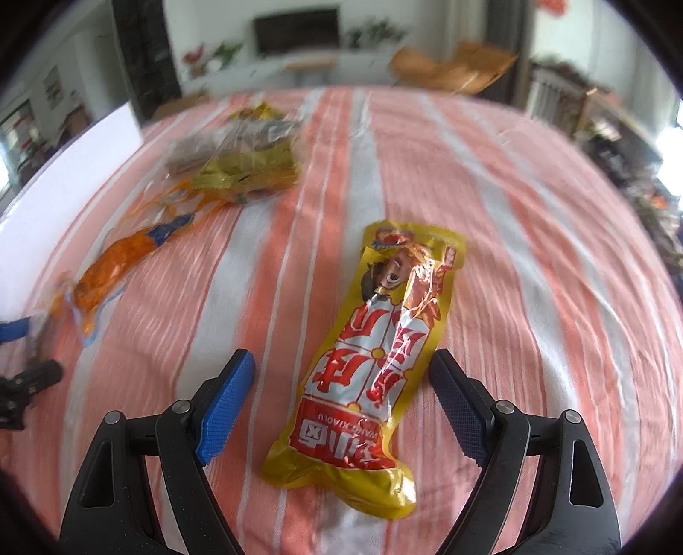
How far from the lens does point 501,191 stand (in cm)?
19.6

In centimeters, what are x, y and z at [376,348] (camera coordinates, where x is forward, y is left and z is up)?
(10.2, -1.5, -2.6)

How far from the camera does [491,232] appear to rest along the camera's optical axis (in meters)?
0.166

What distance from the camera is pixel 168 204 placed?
20.6cm

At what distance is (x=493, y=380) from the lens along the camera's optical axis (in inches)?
4.33

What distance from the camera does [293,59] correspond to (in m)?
1.750

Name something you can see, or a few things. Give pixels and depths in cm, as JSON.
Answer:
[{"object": "long yellow sausage packet", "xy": [380, 354], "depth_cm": 10.1}]

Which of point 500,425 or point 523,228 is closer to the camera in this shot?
point 500,425

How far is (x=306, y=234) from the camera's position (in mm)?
170

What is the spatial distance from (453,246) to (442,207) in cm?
5.2

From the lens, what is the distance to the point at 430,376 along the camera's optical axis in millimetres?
111

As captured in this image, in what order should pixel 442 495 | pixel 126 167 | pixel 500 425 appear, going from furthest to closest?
pixel 126 167, pixel 442 495, pixel 500 425

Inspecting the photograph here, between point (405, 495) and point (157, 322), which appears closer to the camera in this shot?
point (405, 495)

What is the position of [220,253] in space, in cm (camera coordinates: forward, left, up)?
(16.4, 7.9, 2.0)

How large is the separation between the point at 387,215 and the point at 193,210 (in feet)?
0.521

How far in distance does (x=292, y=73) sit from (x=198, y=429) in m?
2.721

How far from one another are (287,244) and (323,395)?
0.341 feet

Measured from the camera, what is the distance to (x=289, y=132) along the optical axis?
0.155 m
